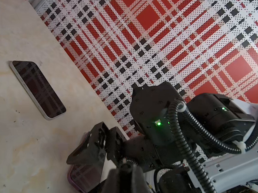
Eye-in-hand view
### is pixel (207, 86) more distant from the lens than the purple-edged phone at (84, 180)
yes

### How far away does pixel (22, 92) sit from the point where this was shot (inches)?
Approximately 12.8 in.

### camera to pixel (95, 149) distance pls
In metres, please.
About 0.263 m.

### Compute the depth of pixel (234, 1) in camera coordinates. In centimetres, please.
Its depth is about 57.7 cm.

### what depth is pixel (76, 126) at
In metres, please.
I'd estimate 0.412 m.

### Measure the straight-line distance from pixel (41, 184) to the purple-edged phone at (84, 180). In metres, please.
Straight line: 0.088 m.

